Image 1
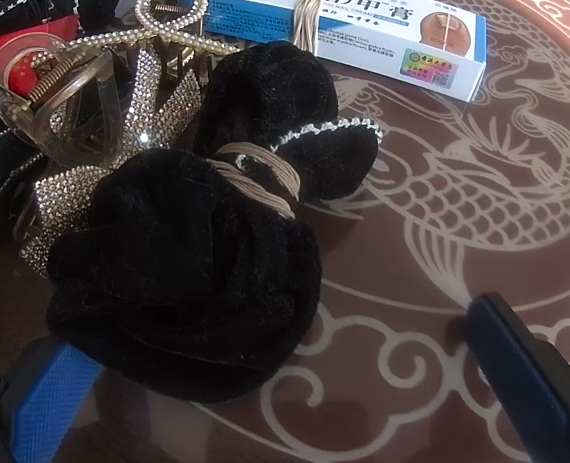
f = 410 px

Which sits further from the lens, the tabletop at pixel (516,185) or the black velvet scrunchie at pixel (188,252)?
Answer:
tabletop
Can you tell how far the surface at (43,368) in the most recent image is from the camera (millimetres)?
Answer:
76
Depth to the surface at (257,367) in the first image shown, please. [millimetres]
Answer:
95
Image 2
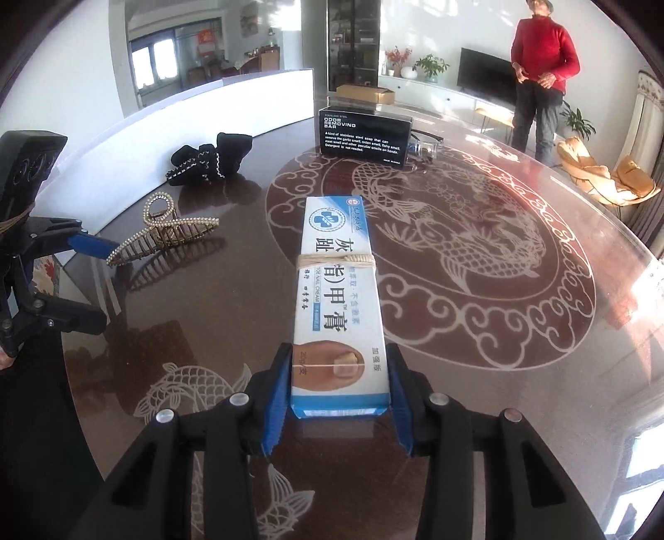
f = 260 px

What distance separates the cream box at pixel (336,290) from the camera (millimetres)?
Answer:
124
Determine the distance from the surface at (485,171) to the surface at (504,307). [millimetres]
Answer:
233
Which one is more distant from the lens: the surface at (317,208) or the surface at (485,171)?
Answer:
surface at (485,171)
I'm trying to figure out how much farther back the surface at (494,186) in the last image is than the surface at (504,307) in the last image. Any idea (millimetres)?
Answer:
107
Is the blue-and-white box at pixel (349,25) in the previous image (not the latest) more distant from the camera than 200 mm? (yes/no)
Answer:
No.
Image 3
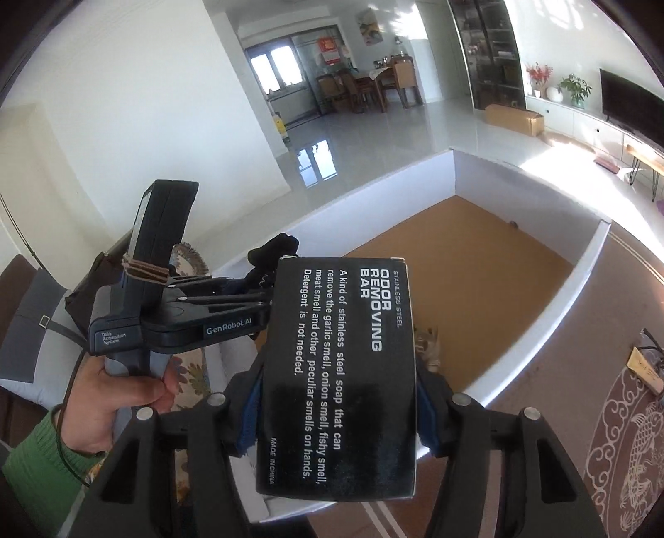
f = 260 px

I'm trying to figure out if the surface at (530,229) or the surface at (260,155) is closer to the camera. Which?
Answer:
surface at (530,229)
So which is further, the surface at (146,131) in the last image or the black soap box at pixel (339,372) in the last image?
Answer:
surface at (146,131) in the last image
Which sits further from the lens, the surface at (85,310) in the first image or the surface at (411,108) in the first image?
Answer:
surface at (411,108) in the first image
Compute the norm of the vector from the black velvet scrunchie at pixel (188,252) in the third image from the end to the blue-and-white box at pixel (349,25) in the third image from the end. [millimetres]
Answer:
119
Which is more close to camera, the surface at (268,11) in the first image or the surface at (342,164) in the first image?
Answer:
surface at (342,164) in the first image
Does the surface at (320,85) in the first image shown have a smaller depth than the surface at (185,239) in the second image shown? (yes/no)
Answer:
Yes.
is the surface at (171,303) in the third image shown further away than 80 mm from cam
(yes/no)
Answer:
Yes.
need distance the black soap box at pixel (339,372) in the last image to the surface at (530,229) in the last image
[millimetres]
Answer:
405
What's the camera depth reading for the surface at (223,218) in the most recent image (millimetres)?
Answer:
1873
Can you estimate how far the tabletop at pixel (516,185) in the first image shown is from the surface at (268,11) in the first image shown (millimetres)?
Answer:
126
